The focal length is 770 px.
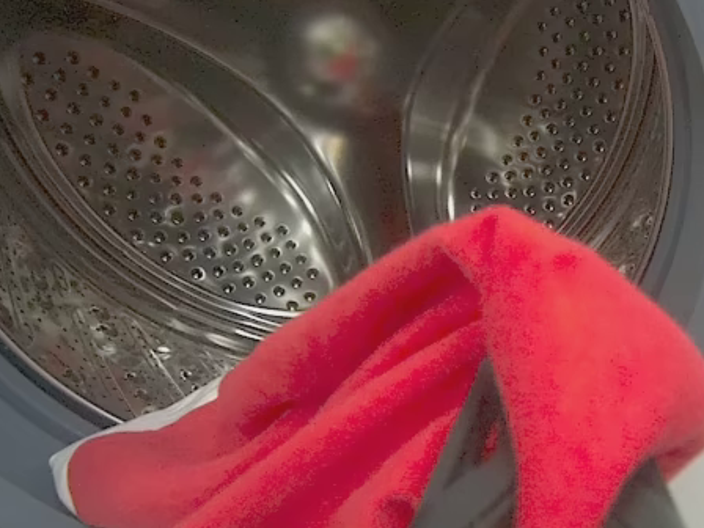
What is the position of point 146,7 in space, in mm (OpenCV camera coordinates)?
(-139, -180, 592)

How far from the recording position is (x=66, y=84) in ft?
2.033

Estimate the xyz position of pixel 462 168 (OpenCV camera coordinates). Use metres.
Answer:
(0.088, -0.075, 0.608)

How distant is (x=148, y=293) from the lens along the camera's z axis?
67.4 centimetres

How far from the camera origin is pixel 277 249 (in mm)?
658

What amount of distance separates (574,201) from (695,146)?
1.244 ft

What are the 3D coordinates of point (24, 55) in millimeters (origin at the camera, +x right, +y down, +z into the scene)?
(-225, -146, 612)

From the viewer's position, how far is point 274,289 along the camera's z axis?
0.673 metres

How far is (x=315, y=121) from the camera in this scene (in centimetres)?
61.3

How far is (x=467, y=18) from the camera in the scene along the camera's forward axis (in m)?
0.561

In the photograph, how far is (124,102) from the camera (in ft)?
2.045

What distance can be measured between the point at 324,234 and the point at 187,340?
0.450ft

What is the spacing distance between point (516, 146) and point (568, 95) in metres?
0.058

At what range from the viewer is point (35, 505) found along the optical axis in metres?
0.307

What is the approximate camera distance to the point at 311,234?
650 millimetres
